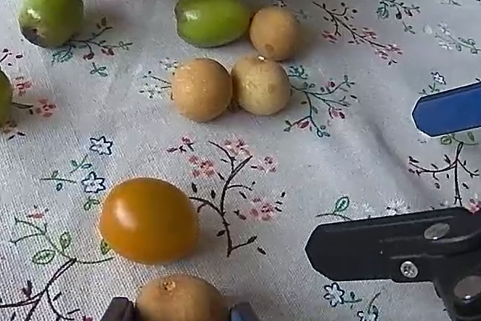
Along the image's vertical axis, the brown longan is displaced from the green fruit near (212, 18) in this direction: down.
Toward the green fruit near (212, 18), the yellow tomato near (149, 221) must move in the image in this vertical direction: up.
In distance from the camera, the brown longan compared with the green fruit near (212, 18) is closer.
